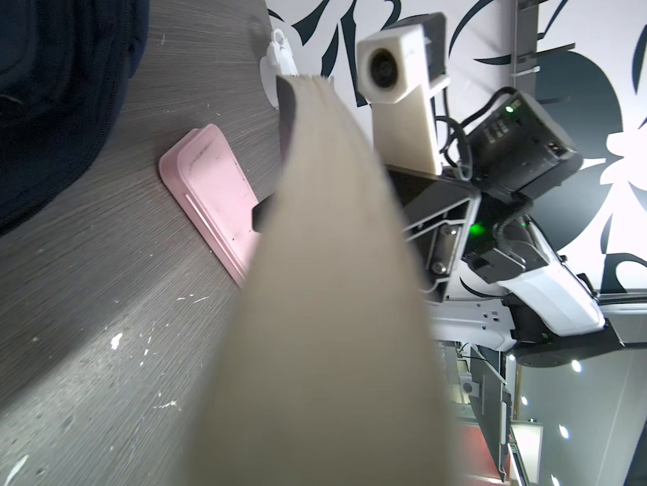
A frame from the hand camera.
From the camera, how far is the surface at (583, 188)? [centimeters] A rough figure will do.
59 centimeters
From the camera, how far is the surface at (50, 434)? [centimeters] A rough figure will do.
16 centimeters
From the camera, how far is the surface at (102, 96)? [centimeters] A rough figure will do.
15 centimeters
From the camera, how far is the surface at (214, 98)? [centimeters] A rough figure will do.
34 centimeters
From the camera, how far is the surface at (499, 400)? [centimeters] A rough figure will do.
72 centimeters
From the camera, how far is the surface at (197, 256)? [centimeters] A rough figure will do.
29 centimeters
